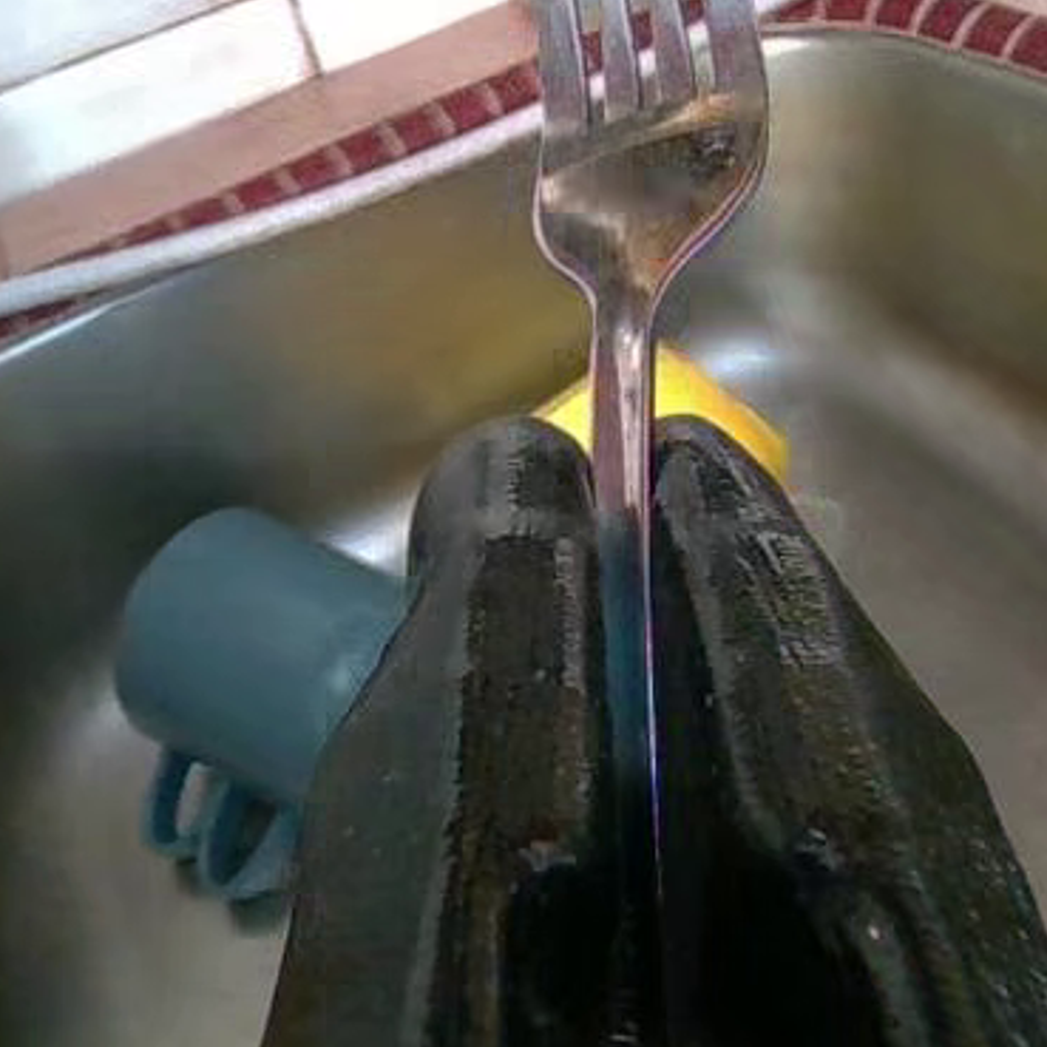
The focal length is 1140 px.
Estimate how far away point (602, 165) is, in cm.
11.9
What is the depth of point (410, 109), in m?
0.403
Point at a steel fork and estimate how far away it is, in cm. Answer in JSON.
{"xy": [651, 160], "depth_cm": 11.7}
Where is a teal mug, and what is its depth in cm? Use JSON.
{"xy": [259, 628], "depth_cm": 34.2}
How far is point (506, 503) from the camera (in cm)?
7.9
